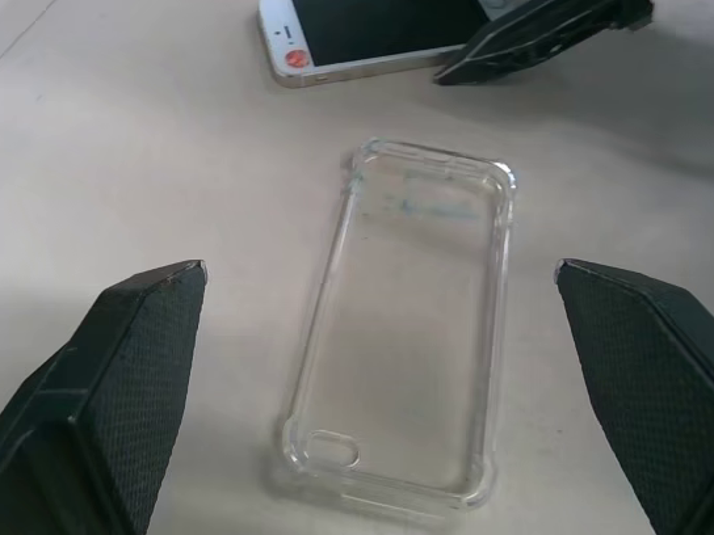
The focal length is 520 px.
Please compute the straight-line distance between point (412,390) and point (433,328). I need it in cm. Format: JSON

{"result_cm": 2.2}

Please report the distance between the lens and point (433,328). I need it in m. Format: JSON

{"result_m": 0.166}

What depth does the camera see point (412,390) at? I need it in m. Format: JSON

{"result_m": 0.155}

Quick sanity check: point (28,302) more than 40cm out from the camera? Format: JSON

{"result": false}

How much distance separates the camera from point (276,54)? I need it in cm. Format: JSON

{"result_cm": 22.0}

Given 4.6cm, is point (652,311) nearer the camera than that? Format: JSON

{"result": false}

